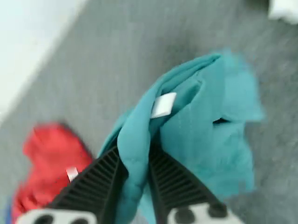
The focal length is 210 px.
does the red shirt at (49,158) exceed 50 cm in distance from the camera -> No
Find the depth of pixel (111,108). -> Approximately 29.8 cm
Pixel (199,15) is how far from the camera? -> Approximately 27.1 cm
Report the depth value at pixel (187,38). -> Approximately 27.5 cm
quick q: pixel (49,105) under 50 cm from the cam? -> Yes
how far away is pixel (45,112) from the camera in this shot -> Approximately 31.8 cm
